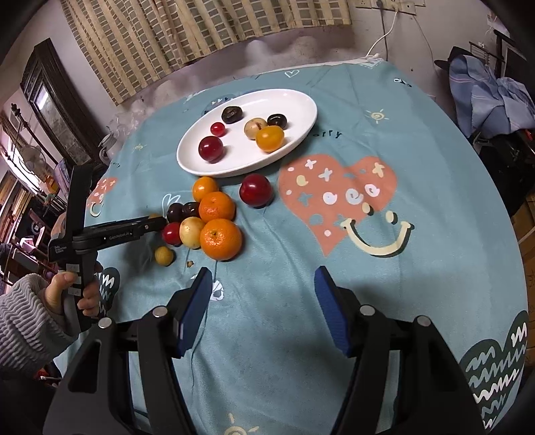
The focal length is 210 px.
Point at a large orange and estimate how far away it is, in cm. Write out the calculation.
Position in the image: (220, 234)
Endpoints: (221, 218), (221, 260)
Apparent size = 260 − 218 = 42 px
Physical size ≈ 4.4 cm
Depth = focal length × physical size ÷ apparent size = 210 × 4.4 ÷ 42 = 22.0 cm
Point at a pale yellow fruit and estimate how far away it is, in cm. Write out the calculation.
Position in the image: (192, 225)
Endpoints: (187, 246), (194, 216)
Apparent size = √((194 − 187)² + (246 − 216)²) = 31 px
Physical size ≈ 3.7 cm
Depth = focal length × physical size ÷ apparent size = 210 × 3.7 ÷ 31 = 25.1 cm
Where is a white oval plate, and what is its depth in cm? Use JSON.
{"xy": [242, 157], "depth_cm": 30.9}
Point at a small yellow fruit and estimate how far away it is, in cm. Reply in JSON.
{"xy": [164, 256], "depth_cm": 23.9}
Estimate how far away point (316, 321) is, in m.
0.16
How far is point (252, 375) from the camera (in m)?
0.15
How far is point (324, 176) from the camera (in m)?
0.24
